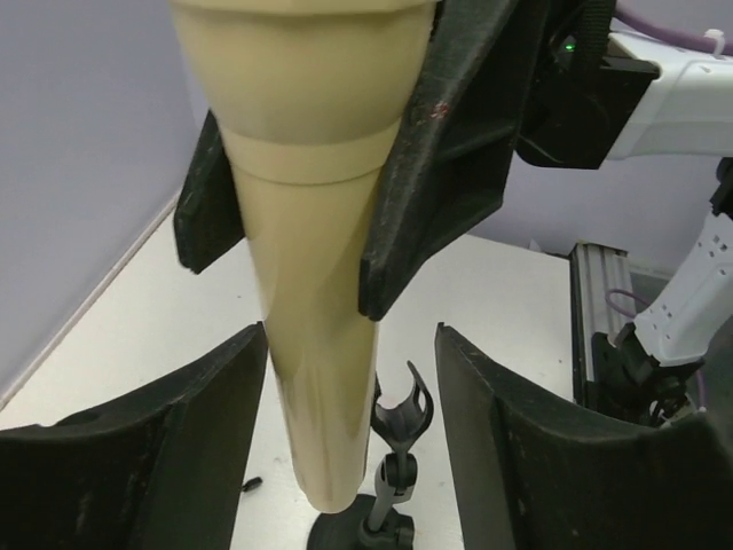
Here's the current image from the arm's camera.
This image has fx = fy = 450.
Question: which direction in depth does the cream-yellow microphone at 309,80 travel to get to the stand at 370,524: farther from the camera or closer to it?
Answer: farther

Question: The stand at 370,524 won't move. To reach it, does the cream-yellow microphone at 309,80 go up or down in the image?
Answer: down

